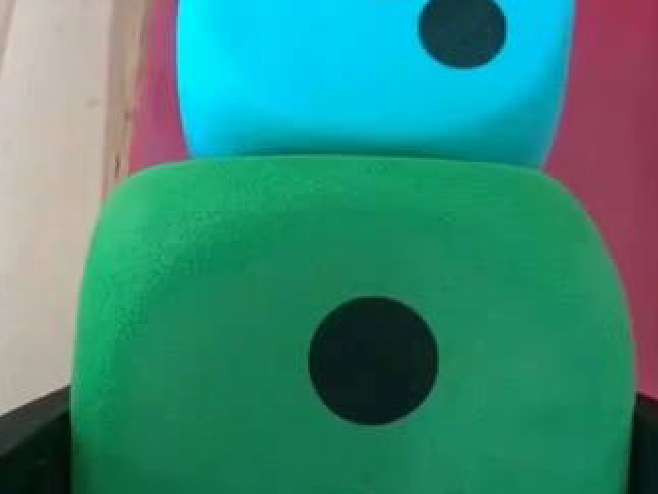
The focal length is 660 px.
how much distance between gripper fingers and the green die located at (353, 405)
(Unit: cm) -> The distance separating the green die located at (353, 405) from the fingertips is 2.5 centimeters.
